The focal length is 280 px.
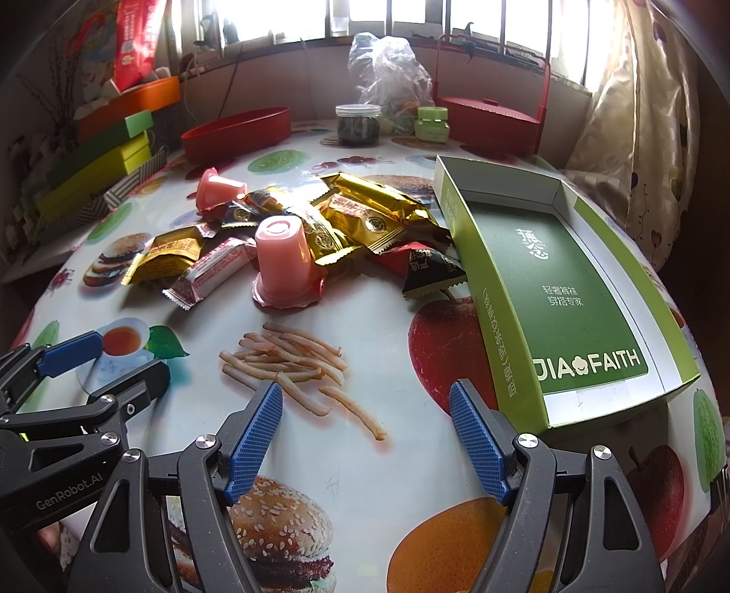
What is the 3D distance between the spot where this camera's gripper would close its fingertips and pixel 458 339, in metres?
0.06

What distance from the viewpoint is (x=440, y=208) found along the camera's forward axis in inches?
8.98

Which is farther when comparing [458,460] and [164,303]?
[164,303]

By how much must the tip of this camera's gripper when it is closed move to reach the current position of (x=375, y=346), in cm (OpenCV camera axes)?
(0.5, -1.8, 1.1)

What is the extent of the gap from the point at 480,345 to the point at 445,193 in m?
0.13

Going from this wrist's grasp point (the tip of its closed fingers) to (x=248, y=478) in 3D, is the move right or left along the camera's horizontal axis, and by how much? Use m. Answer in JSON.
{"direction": "left", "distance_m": 0.038}

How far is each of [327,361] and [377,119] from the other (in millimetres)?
396

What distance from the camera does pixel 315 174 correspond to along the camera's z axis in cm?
28.8

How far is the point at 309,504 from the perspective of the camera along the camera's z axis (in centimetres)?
9.0

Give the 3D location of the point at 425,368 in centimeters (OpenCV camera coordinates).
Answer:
(3.0, 2.8, 13.1)

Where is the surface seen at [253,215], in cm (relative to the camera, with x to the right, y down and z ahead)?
(-8.9, -7.6, 20.4)

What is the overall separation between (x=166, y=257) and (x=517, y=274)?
25.1 cm

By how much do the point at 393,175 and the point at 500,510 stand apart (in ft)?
1.00

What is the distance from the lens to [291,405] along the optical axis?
119 mm

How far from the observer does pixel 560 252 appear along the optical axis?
191mm

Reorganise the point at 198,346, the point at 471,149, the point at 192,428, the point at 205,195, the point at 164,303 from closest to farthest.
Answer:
the point at 192,428
the point at 198,346
the point at 164,303
the point at 205,195
the point at 471,149

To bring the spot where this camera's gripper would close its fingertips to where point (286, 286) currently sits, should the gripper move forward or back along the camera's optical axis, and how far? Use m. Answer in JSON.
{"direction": "forward", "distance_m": 0.023}

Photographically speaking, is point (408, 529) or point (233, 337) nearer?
point (408, 529)

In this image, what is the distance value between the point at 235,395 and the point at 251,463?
0.172 feet

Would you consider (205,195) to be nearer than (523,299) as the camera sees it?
No

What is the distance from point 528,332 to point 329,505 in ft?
0.44

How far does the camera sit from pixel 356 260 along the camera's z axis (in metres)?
0.18

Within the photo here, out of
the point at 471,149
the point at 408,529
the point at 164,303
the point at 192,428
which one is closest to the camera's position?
the point at 408,529

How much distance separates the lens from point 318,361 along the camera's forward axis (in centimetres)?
13.5

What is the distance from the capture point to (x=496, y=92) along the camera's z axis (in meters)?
0.47

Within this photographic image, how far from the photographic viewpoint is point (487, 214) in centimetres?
22.3

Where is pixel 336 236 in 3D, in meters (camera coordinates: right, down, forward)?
(-0.018, -0.048, 0.179)
